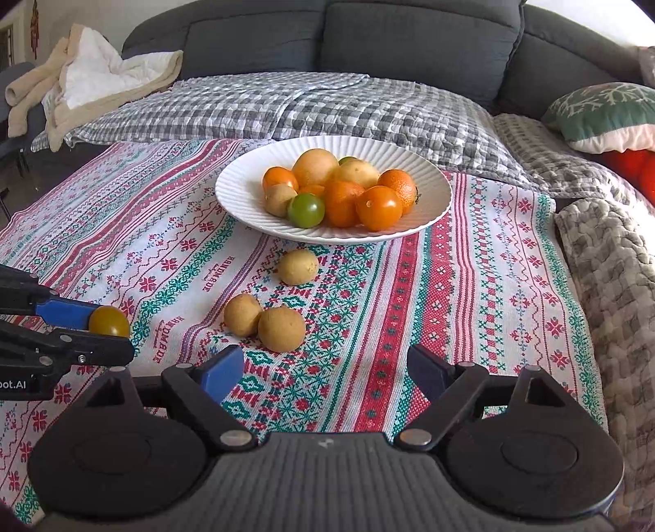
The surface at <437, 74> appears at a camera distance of 25.4 in.
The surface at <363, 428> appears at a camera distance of 5.5 in.
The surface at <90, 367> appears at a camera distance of 6.1 in.
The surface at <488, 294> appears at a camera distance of 7.9 in.
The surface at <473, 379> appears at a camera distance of 3.1 in.
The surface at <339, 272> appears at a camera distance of 9.0 in.
